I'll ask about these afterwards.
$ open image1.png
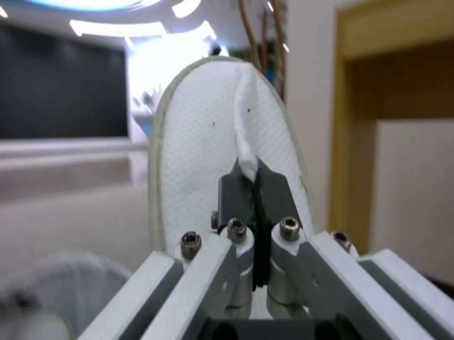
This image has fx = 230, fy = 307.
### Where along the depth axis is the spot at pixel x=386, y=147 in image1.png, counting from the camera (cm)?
Approximately 107.2 centimetres

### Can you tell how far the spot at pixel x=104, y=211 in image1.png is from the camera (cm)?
Approximately 188.5 centimetres

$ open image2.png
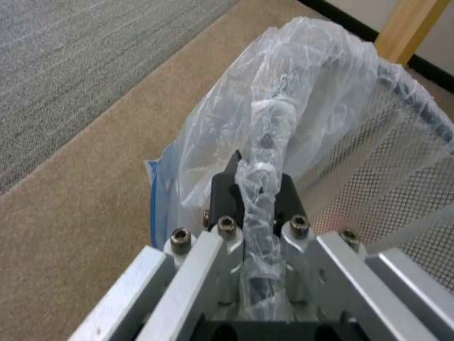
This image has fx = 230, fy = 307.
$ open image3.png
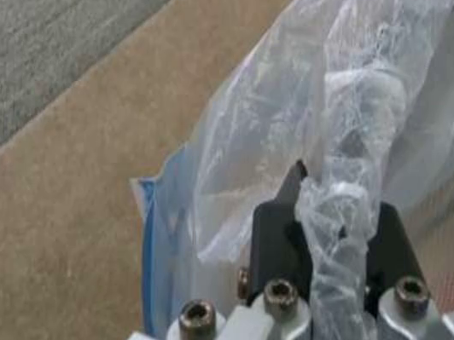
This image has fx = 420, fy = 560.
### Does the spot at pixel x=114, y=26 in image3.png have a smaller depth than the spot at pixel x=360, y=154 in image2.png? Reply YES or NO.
NO

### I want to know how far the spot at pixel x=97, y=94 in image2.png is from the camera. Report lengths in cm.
Approximately 51.8 centimetres

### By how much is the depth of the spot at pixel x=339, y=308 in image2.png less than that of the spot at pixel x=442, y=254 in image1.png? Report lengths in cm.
86.8 centimetres

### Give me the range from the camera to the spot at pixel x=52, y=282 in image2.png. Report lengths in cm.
Approximately 31.7 centimetres

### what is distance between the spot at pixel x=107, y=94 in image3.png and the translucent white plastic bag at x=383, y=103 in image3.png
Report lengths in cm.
Approximately 50.5 centimetres

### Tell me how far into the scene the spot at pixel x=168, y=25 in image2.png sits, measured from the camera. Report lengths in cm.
Approximately 73.1 centimetres

